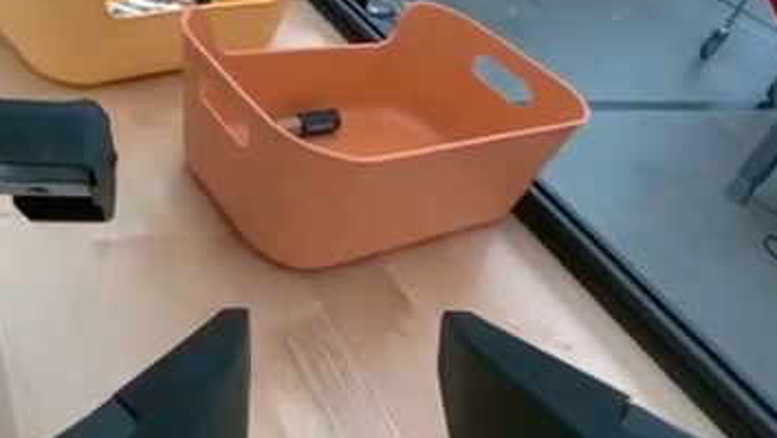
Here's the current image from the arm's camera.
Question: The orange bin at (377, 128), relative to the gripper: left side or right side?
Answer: right

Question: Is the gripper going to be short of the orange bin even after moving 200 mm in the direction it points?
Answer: yes

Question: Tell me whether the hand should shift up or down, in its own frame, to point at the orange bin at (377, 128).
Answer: down

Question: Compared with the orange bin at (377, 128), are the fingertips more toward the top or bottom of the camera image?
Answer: bottom

